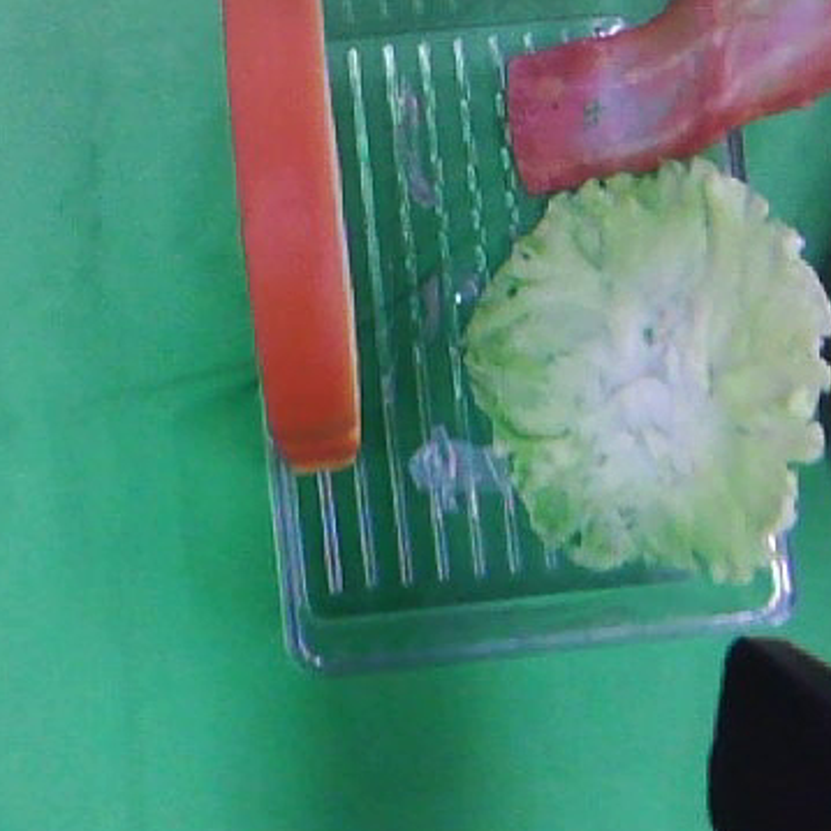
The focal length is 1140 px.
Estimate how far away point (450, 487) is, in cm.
34.1
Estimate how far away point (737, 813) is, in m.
0.117
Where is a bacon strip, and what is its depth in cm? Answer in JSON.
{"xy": [776, 26], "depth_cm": 28.2}
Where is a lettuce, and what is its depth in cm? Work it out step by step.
Location: (646, 366)
Edges: (628, 562), (665, 166)
Span in pixels = sqrt((665 - 628)^2 + (562 - 166)^2) = 398 px
True span: about 11.5 cm
Distance from the camera = focal length * true span / span in pixels = 1140 * 11.5 / 398 = 32.9 cm
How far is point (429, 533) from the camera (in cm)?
34.1
